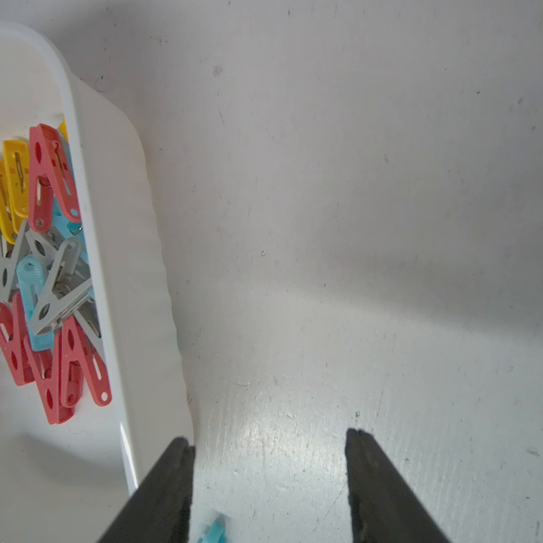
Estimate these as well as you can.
You're trying to reach the yellow clothespin at [14, 148]. Move left or right? Answer: left
You're trying to reach the red clothespin at [8, 320]. Move left or right? Answer: left
If we only count the gripper's forward direction, how far is the yellow clothespin at [14, 148] from the fingertips in inches? Leave out the unit. Answer: 5.9
What distance separates the red clothespin at [8, 320] from the camera in inches? Leave out the unit. Answer: 8.6
In the gripper frame, how far must I translate up or down so I'm aligned with the yellow clothespin at [14, 148] in inches? Leave out the unit. Positive means up. Answer: 1.8
